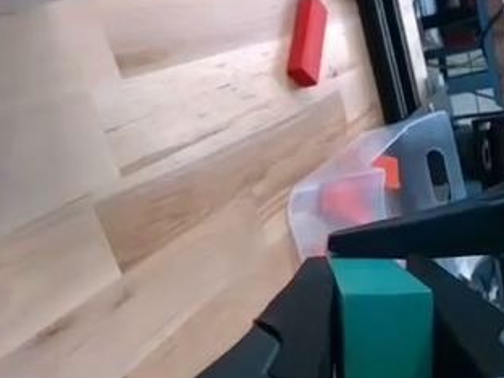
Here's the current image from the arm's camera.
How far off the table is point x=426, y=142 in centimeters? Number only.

5.4

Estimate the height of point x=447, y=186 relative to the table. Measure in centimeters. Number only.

6.2

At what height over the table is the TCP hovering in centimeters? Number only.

17.2

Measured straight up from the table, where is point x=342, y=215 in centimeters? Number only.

4.3

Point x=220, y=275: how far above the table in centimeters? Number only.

0.0

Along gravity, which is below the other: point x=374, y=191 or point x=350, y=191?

point x=350, y=191

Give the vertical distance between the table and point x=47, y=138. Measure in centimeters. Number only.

0.0

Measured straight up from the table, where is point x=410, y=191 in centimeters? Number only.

2.5

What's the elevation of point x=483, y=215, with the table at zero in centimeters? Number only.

18.9

